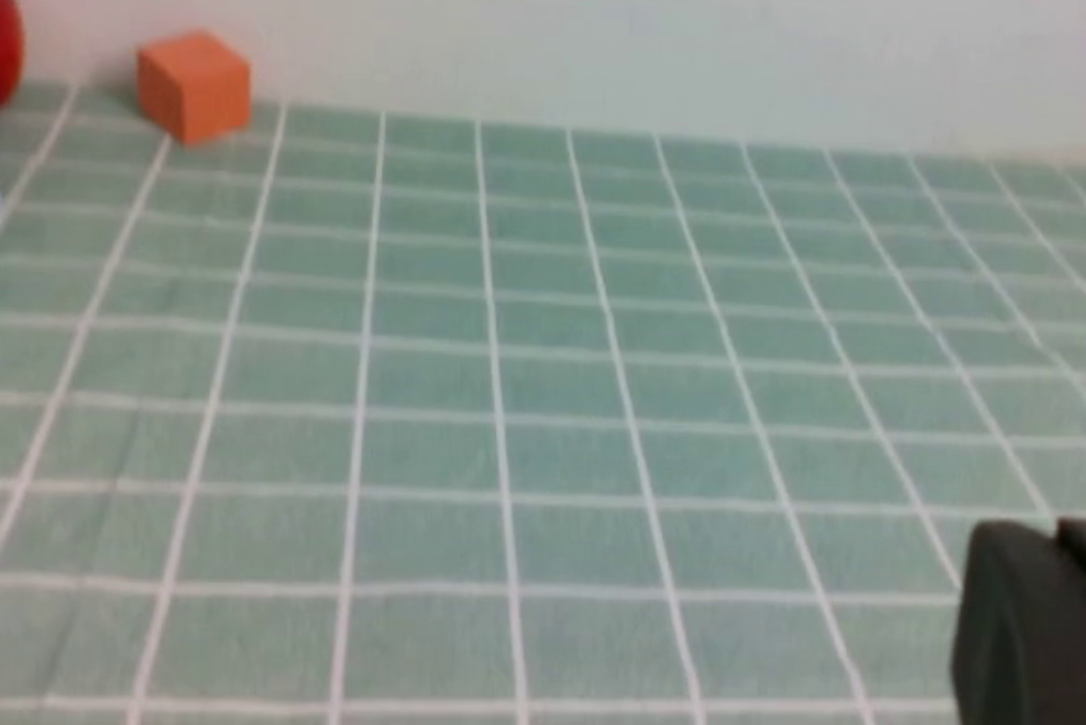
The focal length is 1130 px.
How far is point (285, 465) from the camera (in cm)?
36.0
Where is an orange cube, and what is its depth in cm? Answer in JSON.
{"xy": [193, 83], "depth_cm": 50.8}
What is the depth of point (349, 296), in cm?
44.3
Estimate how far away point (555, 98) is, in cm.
59.9
